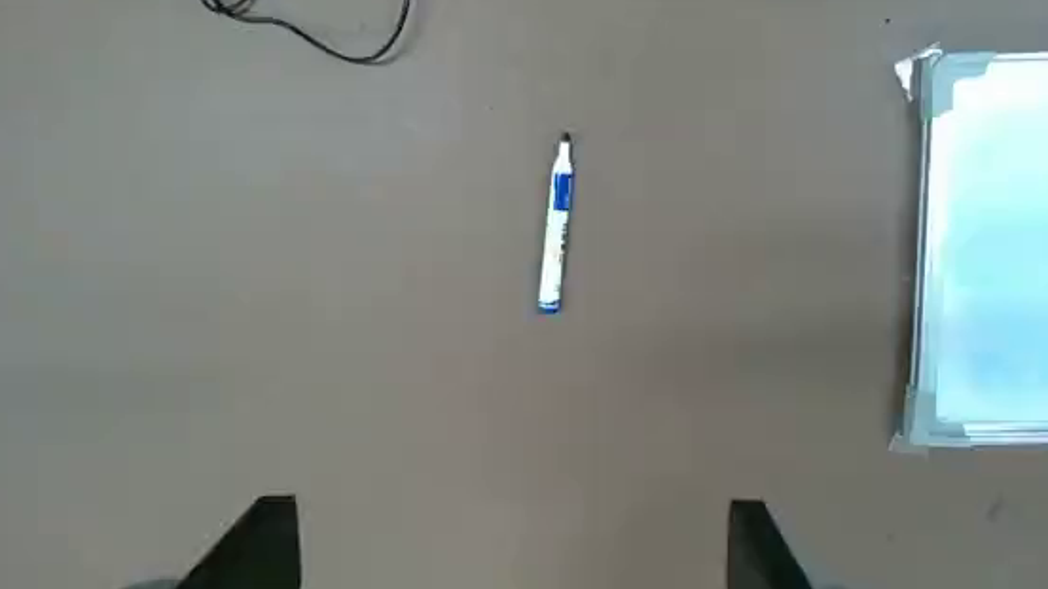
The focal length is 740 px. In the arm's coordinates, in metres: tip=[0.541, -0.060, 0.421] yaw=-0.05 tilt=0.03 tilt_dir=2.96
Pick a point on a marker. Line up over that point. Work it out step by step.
Marker: at (554, 226)
Spot straight below the gripper: (570, 270)
Offset right in the picture ≈ -0.012 m
Offset up in the picture ≈ 0.035 m
Picture right, in the arm's axes = (cos(yaw), sin(yaw)) = (cos(-0.05), sin(-0.05)) = (0.999, -0.050)
Picture up, in the arm's axes = (-sin(yaw), cos(yaw)) = (0.050, 0.999)
Move = offset right × picture right + offset up × picture up = -0.012 × (0.999, -0.050) + 0.035 × (0.050, 0.999) = (-0.010, 0.036) m
Goal = tip + move = (0.541, -0.060) + (-0.010, 0.036) = (0.531, -0.024) m
Distance to move = √((-0.010)² + 0.036²) = 0.037 m
Lined up before moving (within 0.02 m)? 0.037 ≥ 0.02, so no
